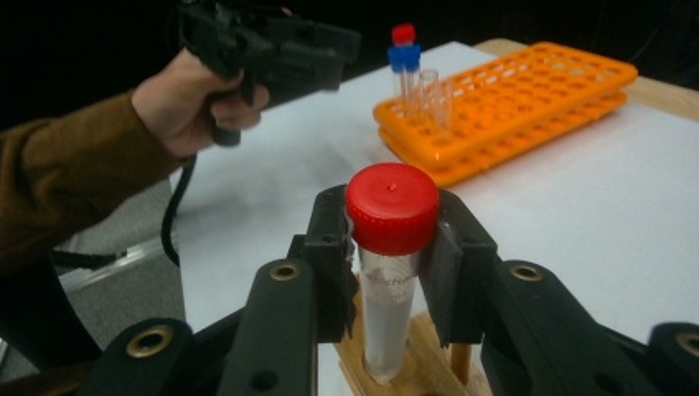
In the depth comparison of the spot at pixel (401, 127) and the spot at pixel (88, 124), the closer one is the spot at pixel (88, 124).
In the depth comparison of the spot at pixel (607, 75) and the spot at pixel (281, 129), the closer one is the spot at pixel (607, 75).
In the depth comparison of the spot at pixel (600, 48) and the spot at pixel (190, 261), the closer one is the spot at pixel (190, 261).
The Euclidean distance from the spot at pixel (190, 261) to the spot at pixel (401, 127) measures 23.6 cm.
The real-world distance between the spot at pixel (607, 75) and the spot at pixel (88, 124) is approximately 47.3 cm.
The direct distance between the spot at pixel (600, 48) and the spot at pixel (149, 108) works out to 157.7 cm.
